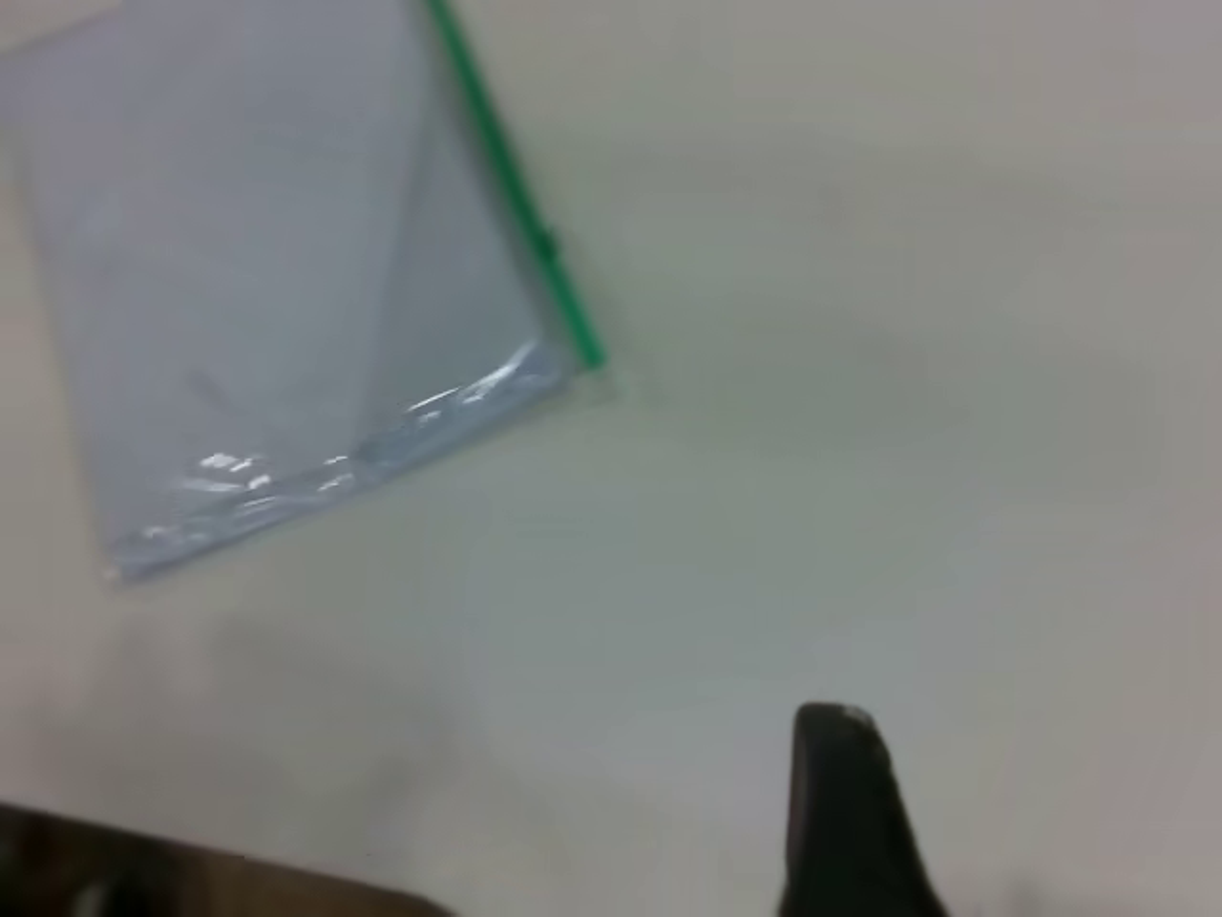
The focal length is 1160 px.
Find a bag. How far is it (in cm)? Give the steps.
Location: (287, 287)
Endpoints: (52, 321), (509, 143)
Size in the image = √((509 - 52)² + (321 - 143)²) = 490 px
Actual size ≈ 22.8 cm
Distance = focal length · actual size / size in the image = 1160 · 22.8 / 490 = 54.0 cm
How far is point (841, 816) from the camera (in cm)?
9.7
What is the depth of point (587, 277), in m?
0.51
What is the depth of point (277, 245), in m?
0.54
